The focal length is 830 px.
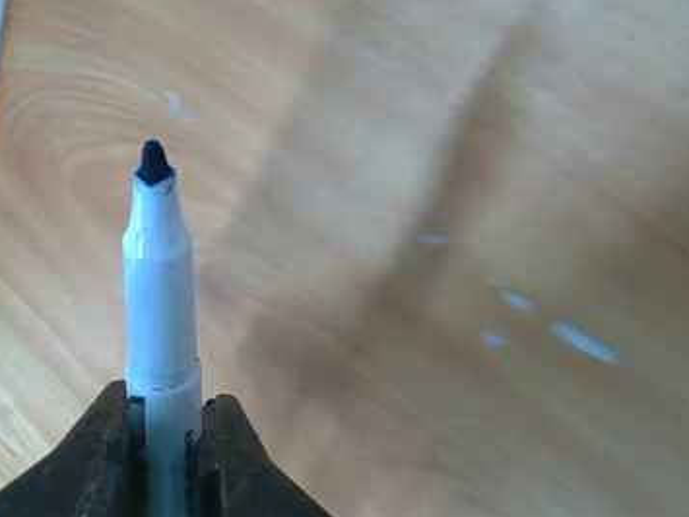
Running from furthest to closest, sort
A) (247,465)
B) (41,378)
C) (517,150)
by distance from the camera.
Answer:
(41,378), (517,150), (247,465)

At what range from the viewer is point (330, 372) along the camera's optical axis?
0.499 feet

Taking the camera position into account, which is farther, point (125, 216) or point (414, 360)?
point (125, 216)

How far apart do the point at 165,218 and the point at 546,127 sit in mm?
54

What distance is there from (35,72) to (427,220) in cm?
9.0

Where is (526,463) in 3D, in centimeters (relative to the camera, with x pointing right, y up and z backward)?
(2.8, -3.3, -13.8)

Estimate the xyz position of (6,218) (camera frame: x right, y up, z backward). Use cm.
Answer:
(-7.9, 1.0, -18.7)

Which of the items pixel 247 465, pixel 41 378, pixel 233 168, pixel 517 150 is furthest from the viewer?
pixel 41 378

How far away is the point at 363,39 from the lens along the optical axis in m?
0.129

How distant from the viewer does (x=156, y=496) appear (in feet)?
0.388

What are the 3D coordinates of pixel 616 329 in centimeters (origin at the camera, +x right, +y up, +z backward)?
(3.7, -1.0, -12.4)

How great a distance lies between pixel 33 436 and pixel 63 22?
11.0 cm

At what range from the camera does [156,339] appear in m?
0.108

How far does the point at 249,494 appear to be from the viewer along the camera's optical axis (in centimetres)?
9.1

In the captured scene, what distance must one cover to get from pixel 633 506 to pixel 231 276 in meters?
0.077

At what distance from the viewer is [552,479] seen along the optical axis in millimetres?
136

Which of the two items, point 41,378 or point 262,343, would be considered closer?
point 262,343

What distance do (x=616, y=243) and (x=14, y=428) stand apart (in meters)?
0.163

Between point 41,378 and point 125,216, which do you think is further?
point 41,378

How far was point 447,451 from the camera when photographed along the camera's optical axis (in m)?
0.145

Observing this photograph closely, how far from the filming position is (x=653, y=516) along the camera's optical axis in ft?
0.426

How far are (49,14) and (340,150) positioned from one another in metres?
0.069

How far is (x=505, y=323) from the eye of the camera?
0.132m
